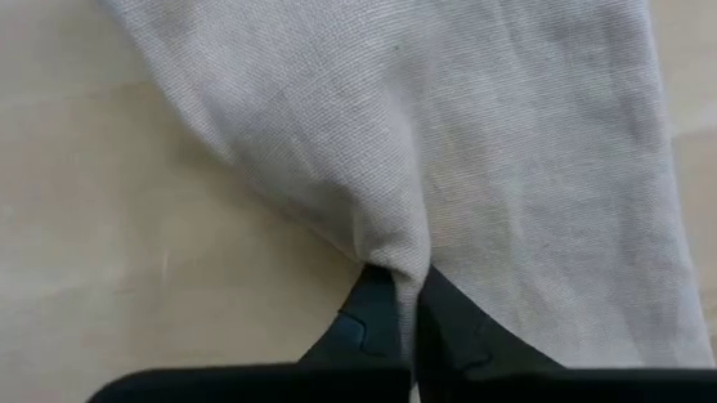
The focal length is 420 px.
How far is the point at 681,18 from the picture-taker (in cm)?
9.5

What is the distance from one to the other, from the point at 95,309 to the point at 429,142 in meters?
0.09

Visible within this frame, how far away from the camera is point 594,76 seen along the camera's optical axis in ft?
0.32

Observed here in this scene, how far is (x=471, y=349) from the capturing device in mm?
62

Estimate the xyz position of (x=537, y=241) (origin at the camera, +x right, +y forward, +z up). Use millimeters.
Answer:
(44, 101, -10)

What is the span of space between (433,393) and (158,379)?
0.06 m

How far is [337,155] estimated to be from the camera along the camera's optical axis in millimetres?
89

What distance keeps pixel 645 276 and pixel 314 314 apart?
0.279ft

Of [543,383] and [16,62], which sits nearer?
[543,383]

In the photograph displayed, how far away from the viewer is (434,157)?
0.10 m

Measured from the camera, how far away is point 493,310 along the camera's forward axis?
10.3 centimetres

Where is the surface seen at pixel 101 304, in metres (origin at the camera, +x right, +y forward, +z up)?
(-0.059, 0.097, -0.024)

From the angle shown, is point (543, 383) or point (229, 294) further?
point (229, 294)

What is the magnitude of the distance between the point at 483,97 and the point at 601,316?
65 millimetres

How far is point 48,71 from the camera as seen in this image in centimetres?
8.8

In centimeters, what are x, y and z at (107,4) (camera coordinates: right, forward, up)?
(-4.8, 8.3, 3.8)

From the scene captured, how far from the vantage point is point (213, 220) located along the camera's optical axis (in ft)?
0.31

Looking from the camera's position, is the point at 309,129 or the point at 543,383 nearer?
the point at 543,383

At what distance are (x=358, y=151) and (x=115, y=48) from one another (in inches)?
2.14

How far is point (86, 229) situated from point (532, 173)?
0.10 metres

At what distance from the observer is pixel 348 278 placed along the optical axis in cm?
10.0
